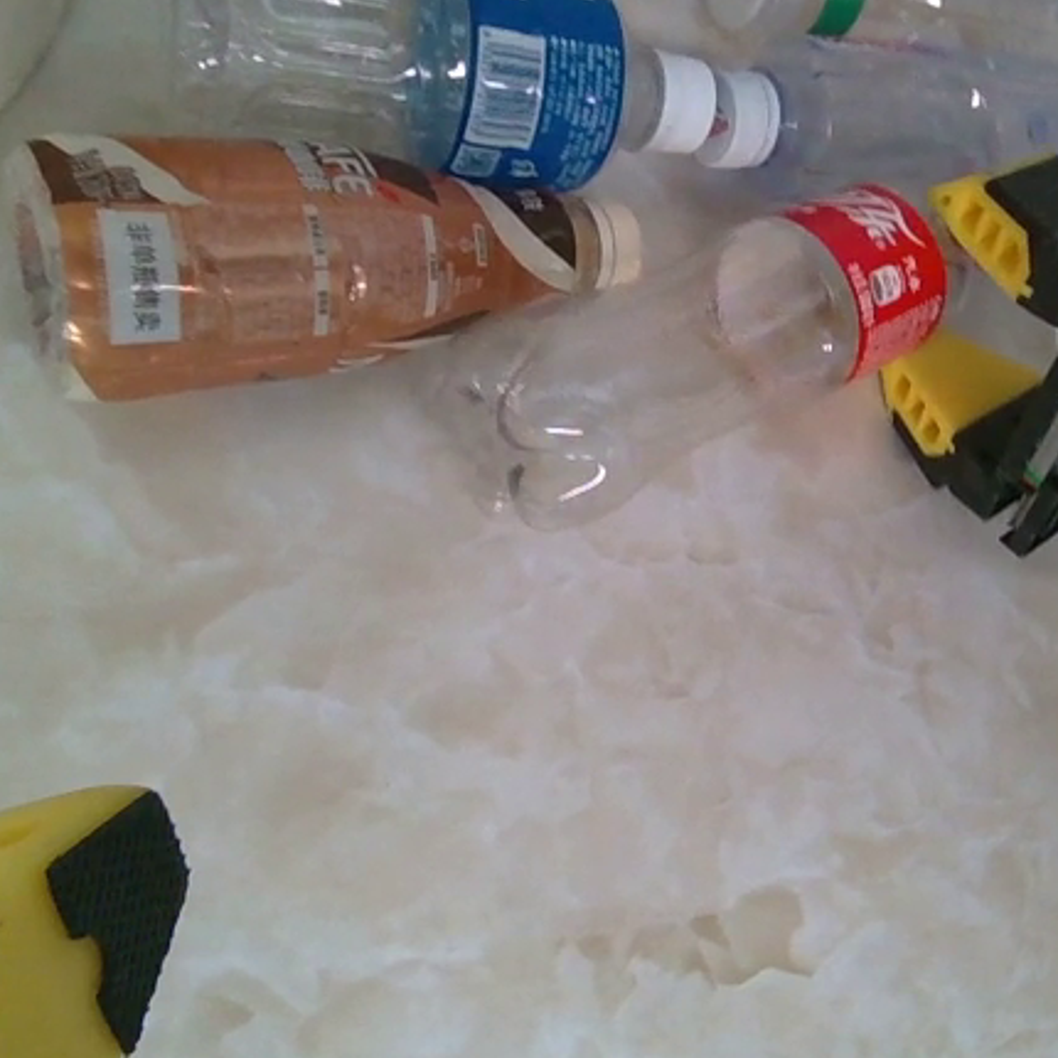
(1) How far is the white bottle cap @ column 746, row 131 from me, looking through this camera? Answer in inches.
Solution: It's 12.5 inches away.
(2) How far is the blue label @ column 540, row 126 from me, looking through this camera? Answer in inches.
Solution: It's 10.6 inches away.
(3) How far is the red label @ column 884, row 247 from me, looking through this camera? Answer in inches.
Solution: It's 12.0 inches away.
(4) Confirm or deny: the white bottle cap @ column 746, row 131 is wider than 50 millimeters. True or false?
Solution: False.
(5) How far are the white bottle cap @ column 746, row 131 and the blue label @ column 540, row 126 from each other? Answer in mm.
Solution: I get 81 millimeters.
